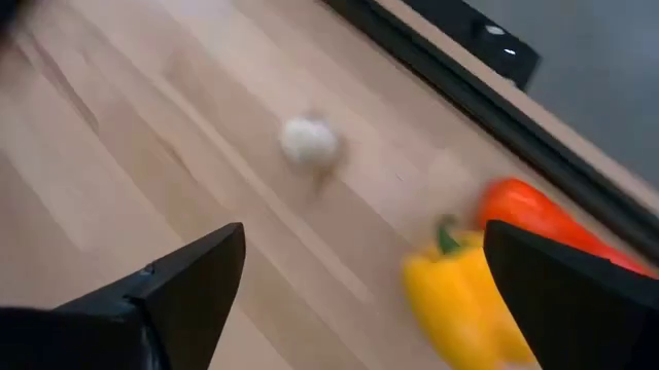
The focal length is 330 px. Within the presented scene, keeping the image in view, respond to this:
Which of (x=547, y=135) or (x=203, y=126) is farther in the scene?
(x=203, y=126)

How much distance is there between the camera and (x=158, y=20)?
1.082ft

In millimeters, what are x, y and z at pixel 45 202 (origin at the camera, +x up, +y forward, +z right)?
(-17, 354, -303)

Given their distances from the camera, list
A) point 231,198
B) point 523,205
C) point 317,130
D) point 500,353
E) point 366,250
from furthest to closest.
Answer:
point 231,198 > point 366,250 > point 317,130 > point 523,205 > point 500,353

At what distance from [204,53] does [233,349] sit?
10.60 inches

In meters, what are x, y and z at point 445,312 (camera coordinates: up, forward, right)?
(-0.071, 0.187, 0.066)

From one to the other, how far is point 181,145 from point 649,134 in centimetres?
35.8

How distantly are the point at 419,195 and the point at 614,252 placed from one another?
12.1 centimetres

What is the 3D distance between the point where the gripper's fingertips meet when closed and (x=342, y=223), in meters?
0.159

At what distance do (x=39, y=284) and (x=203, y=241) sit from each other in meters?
0.387

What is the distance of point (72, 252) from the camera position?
0.340 meters

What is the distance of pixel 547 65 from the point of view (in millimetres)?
238

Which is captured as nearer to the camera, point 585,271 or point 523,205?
point 585,271

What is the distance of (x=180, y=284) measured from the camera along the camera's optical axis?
71 millimetres

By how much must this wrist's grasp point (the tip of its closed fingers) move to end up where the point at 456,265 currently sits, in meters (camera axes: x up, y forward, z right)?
(-0.026, 0.080, 0.062)

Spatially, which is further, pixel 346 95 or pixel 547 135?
pixel 346 95

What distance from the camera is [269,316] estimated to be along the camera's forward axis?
27.9 centimetres

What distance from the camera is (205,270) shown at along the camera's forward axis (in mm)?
82

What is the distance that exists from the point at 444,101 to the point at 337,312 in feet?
0.604

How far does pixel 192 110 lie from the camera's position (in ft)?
1.025

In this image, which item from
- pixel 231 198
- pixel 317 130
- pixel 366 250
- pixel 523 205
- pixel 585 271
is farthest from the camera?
pixel 231 198

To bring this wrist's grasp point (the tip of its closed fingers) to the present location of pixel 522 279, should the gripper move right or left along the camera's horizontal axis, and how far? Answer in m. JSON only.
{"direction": "right", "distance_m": 0.040}

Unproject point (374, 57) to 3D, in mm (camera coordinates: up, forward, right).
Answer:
(105, 269, 37)

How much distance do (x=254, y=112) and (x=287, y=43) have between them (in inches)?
2.61

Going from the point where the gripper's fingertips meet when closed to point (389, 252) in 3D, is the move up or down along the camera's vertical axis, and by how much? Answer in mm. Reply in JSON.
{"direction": "down", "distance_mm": 31}

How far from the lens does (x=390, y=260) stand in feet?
0.839

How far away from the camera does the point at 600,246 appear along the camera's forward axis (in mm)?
199
